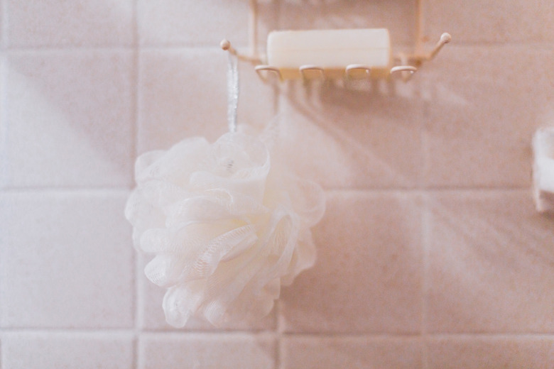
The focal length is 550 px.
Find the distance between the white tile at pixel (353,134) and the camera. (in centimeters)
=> 42.1 centimeters
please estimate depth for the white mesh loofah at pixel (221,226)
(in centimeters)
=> 34.3 centimeters
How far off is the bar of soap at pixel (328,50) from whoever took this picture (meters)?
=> 0.381 meters
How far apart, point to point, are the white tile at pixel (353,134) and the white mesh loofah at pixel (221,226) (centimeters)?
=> 13.7 centimeters
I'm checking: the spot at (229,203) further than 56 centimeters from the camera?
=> no
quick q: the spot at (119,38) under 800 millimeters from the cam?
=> yes
